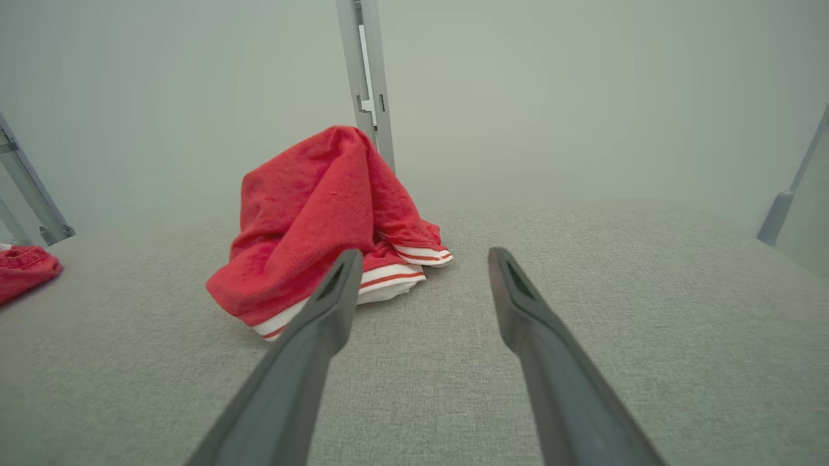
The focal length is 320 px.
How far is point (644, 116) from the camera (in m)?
0.671
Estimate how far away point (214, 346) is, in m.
0.264
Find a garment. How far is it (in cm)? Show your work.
Location: (326, 201)
Opposite edges: (216, 300), (402, 187)
Size in pixels = √((402 - 216)² + (300 - 187)²) = 218 px
Actual size ≈ 17.3 cm
Distance = focal length · actual size / size in pixels = 320 · 17.3 / 218 = 25.4 cm
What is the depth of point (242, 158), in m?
0.804
